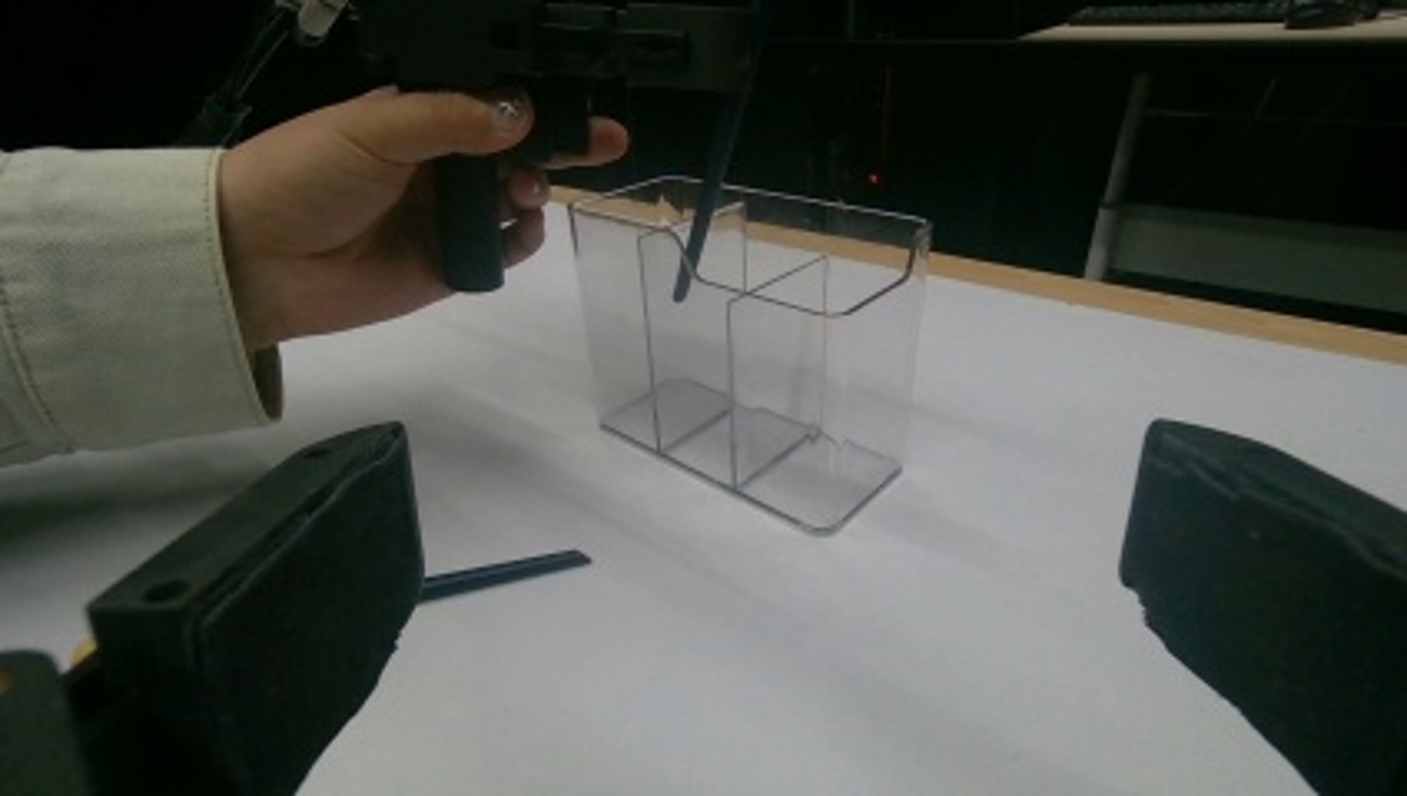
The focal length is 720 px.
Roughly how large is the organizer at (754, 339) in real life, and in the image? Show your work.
Physical size ≈ 13.4 cm
Opposite edges: (584, 326), (911, 383)
Size in pixels = √((911 - 584)² + (383 - 326)²) = 332 px
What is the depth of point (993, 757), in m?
0.182
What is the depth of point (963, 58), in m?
1.091
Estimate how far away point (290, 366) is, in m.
0.404
